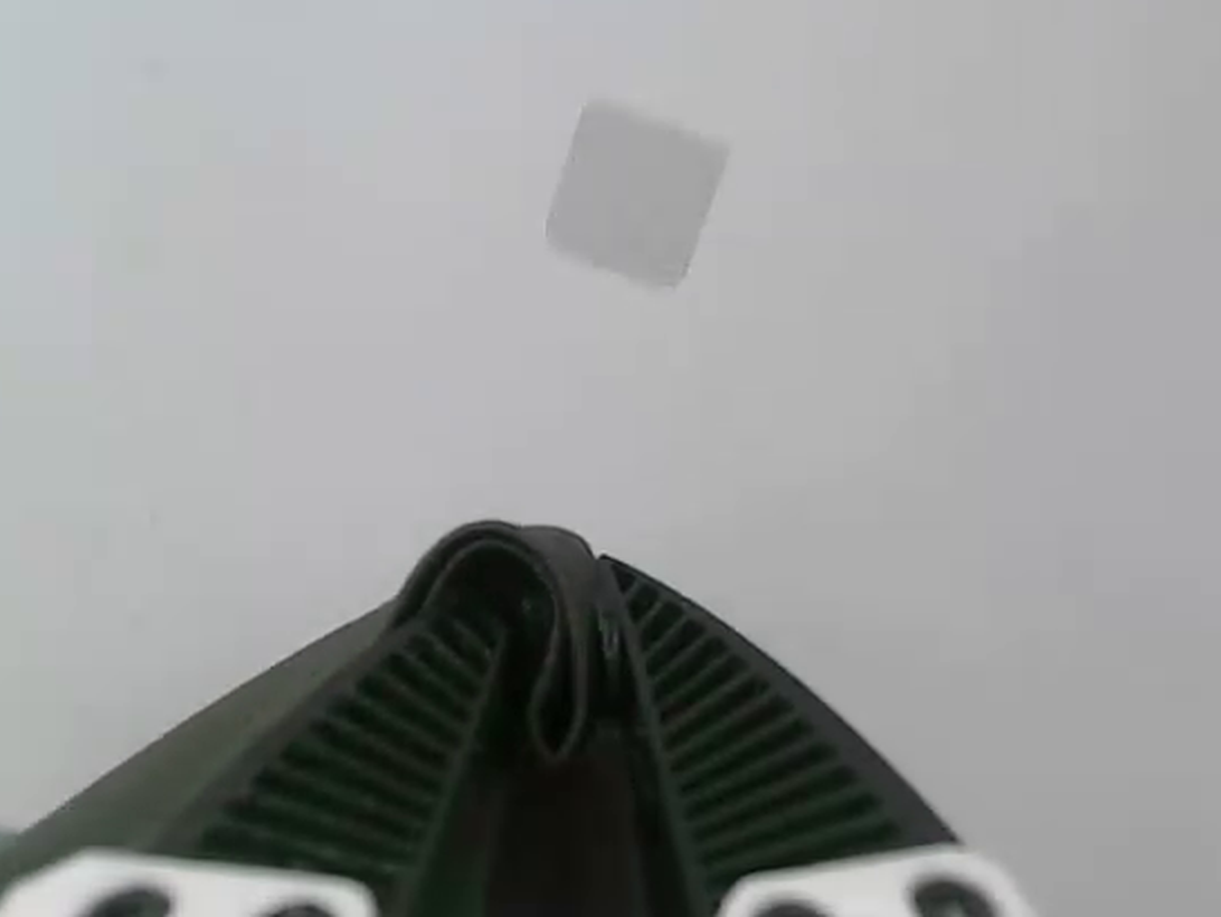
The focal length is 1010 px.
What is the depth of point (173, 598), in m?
0.43
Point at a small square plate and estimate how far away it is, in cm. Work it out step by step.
Location: (633, 193)
Edges: (607, 271), (660, 119)
Size in the image = √((660 − 607)² + (271 − 119)²) = 161 px
Physical size ≈ 6.1 cm
Depth = focal length × physical size ÷ size in the image = 1010 × 6.1 ÷ 161 = 38.3 cm
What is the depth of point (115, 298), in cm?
39.5
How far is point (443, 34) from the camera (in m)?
0.36
